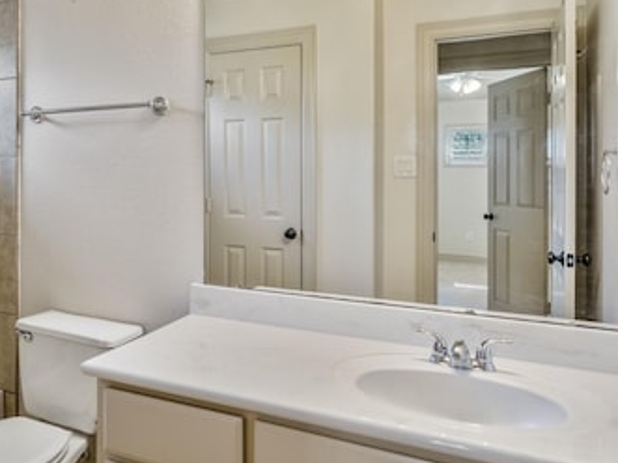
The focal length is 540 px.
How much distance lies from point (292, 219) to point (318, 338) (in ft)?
1.21

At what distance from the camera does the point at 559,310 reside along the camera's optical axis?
61.1 inches

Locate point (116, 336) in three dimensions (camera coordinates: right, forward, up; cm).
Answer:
(-66, 177, -36)

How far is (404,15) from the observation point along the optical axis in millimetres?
1572

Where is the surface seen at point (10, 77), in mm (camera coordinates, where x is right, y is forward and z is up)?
(-1253, 2006, 645)

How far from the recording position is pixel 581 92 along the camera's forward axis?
1.50 m

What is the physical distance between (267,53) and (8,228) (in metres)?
1.32

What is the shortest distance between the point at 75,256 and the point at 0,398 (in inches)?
29.0

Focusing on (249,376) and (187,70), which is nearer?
(249,376)

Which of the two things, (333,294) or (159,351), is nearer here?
(159,351)

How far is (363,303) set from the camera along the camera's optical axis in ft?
5.42

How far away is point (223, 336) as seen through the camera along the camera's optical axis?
5.23 ft

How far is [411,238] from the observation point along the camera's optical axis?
164 cm

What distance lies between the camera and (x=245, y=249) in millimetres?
1788

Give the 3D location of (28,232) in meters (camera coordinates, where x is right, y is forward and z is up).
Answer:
(-1.16, 2.05, -0.01)

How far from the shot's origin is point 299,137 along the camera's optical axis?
5.51 ft

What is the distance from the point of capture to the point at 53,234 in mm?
2007

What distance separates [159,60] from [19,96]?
2.28ft

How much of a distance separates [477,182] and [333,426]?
815mm

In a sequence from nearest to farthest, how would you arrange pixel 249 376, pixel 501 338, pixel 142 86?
pixel 249 376 → pixel 501 338 → pixel 142 86

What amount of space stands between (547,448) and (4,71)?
2.19 m

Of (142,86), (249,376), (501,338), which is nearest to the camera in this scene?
(249,376)

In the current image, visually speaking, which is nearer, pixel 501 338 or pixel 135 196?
pixel 501 338
